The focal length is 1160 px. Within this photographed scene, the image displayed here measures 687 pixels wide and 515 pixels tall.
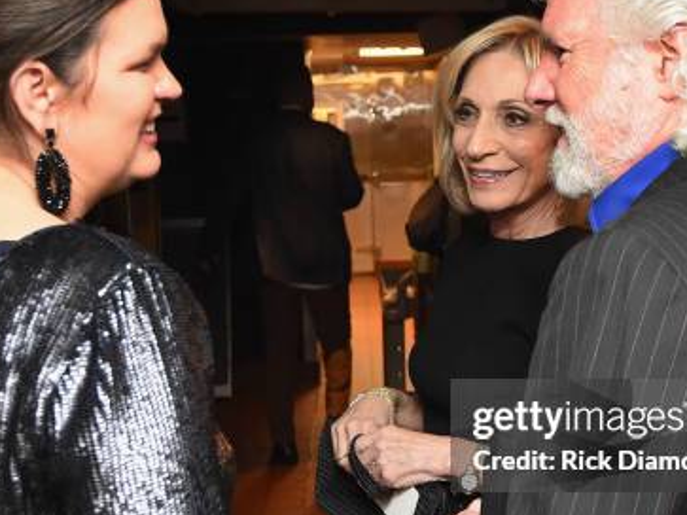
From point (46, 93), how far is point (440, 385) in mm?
1134

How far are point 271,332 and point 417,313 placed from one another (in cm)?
107

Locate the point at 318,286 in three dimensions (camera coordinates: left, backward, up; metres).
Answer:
(0.13, -6.37, -0.16)

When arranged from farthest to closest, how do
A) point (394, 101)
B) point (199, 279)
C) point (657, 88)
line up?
point (394, 101)
point (199, 279)
point (657, 88)

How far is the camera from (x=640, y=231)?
3.84 feet

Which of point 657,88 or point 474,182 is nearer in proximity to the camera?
point 657,88

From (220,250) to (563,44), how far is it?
21.8 feet

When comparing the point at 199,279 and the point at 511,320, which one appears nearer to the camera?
the point at 511,320

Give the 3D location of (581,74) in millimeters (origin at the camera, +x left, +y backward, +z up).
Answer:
(-292, -1432, 224)

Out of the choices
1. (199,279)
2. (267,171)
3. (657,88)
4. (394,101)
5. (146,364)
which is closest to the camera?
(146,364)

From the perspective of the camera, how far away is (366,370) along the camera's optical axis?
9727 millimetres

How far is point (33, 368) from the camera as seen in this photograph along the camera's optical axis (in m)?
1.05

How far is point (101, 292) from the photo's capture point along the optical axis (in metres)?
1.06

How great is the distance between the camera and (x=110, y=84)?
120 cm

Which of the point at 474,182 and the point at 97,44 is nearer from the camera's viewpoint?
the point at 97,44

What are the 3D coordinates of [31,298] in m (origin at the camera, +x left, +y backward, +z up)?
(0.28, -1.06, -0.04)

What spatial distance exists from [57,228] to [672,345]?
1.97 feet

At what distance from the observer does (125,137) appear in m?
1.24

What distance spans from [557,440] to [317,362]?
8.87 m

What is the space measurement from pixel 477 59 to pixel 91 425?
1.43 metres

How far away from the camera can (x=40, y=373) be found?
1050mm

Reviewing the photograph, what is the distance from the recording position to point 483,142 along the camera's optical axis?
2.21m

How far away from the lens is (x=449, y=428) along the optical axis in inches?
83.2
